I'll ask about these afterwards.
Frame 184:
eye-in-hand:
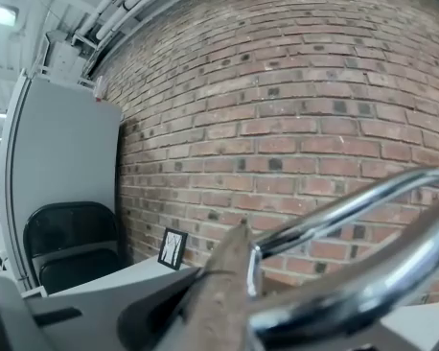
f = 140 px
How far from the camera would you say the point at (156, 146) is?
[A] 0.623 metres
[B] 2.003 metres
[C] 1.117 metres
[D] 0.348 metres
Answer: [A]
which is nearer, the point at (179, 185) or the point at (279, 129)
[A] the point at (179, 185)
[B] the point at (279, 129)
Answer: [B]
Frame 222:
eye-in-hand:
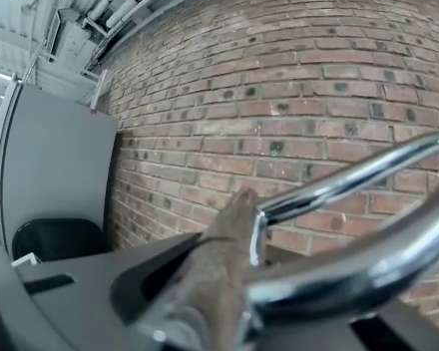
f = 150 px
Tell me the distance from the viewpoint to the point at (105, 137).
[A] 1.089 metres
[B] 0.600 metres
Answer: [B]
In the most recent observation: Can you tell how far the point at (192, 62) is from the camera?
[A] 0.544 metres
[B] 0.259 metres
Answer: [A]
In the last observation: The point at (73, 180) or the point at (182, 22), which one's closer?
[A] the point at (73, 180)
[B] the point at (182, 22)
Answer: [A]
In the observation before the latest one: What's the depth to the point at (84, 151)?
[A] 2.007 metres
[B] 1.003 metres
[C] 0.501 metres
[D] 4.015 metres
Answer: [C]
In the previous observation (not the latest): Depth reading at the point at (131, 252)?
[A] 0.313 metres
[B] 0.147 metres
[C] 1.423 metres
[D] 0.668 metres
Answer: [D]
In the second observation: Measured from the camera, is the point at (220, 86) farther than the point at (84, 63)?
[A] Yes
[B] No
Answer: [B]
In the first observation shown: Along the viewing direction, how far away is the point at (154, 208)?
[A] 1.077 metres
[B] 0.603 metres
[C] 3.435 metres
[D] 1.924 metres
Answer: [B]
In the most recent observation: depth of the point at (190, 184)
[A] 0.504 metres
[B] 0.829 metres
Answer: [A]
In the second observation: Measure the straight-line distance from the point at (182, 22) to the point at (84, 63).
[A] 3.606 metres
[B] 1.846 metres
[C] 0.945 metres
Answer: [B]
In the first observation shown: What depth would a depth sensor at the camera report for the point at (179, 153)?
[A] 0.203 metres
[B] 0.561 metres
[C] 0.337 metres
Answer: [B]
